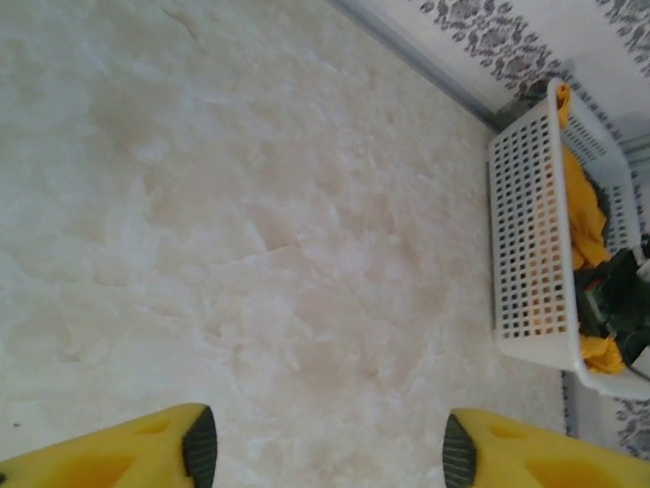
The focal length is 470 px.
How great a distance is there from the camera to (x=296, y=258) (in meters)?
0.365

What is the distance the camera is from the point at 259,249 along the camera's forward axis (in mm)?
343

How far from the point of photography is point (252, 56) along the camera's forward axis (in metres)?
0.378

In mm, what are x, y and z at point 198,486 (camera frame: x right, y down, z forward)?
(-23, 43, 82)

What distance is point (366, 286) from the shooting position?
1.350ft

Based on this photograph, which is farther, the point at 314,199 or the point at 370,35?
the point at 370,35

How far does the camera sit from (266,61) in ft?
1.271

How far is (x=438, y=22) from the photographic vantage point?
517 mm

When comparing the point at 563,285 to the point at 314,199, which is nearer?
the point at 314,199

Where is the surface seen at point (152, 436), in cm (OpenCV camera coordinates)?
(-2.8, 3.1, 7.5)

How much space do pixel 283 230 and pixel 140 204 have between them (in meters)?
0.110

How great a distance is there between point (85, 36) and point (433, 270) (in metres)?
0.360

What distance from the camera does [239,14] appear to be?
37.8 centimetres

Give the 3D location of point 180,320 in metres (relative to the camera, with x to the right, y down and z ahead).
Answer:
(-0.090, 0.048, 0.292)

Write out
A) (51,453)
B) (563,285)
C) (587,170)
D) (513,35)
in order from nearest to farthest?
(51,453)
(563,285)
(513,35)
(587,170)

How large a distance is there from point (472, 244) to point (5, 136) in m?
0.459

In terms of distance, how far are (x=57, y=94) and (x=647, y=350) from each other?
735 mm

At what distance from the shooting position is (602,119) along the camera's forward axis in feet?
2.201

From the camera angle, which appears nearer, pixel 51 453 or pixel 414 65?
pixel 51 453

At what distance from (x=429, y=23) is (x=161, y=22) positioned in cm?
31.2

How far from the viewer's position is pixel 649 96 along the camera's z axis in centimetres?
61.6

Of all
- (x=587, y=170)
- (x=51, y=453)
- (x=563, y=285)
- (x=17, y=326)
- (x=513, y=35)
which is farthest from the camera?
(x=587, y=170)

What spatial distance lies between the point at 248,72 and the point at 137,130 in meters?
0.112
